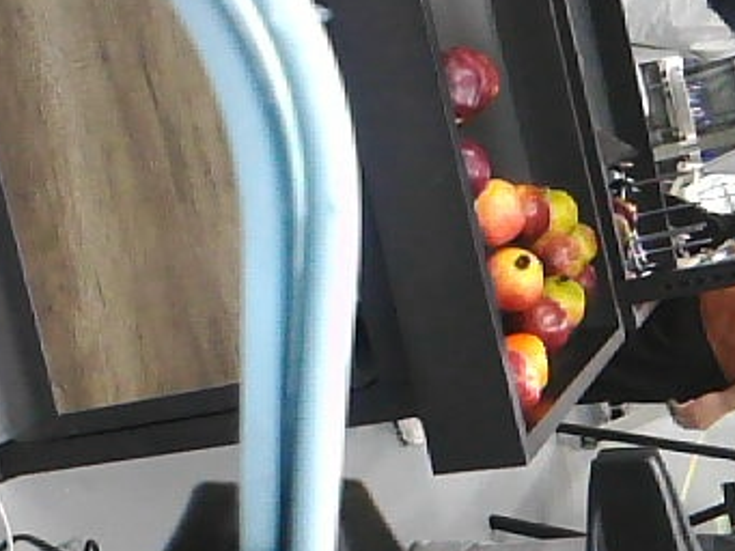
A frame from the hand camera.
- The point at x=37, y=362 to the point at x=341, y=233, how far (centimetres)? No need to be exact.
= 139
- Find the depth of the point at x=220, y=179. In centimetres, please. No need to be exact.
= 121
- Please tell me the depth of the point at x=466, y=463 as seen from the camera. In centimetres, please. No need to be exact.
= 108
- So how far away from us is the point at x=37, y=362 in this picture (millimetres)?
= 1407
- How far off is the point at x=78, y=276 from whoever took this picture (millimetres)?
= 1301
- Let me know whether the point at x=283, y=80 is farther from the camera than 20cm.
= No
